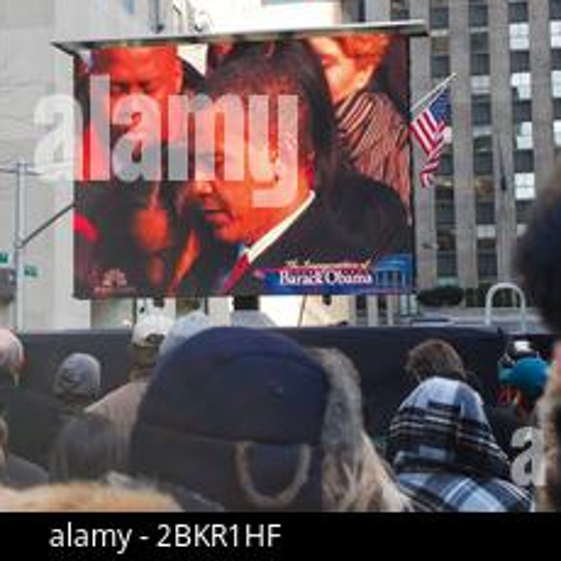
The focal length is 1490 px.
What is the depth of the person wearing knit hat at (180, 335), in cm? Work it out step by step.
Opposite edges: (158, 353), (211, 318)
Actual size ≈ 27.9 cm
Size in the image = √((211 − 158)² + (353 − 318)²) = 64 px
Distance from the camera = focal length × actual size / size in the image = 1490 × 27.9 / 64 = 649.5 cm
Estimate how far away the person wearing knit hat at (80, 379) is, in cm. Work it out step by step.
Opposite edges: (77, 351), (76, 412)
Actual size ≈ 32.7 cm
Size in the image = √((77 − 76)² + (412 − 351)²) = 61 px
Distance from the camera = focal length × actual size / size in the image = 1490 × 32.7 / 61 = 798.7 cm
